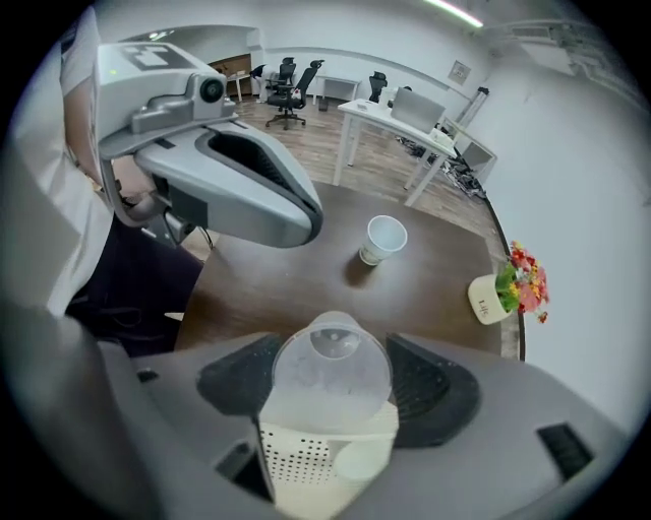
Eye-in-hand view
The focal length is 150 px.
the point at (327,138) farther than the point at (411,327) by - 64.4 inches.
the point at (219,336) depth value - 8.9 inches.
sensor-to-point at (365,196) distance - 16.1 inches.
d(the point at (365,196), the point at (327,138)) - 86.7 inches.
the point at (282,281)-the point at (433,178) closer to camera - The point at (282,281).
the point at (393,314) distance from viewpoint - 11.2 inches.
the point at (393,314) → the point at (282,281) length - 9.0 inches.
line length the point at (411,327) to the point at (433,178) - 100.6 inches.
